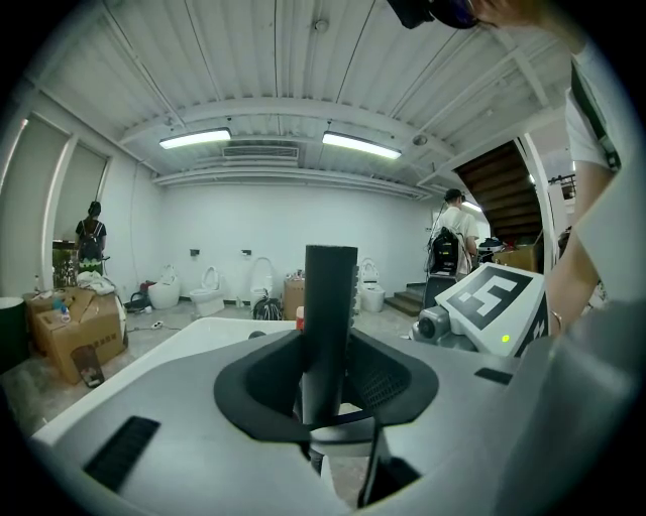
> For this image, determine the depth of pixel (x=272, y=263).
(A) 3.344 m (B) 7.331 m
A
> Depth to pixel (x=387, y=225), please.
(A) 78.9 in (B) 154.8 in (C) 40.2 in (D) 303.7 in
B
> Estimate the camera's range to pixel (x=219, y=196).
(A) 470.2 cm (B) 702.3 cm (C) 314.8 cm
C
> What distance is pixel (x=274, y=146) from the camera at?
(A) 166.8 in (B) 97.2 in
B
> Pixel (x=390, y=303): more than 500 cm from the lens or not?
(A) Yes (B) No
B
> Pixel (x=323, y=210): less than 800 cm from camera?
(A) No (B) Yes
B
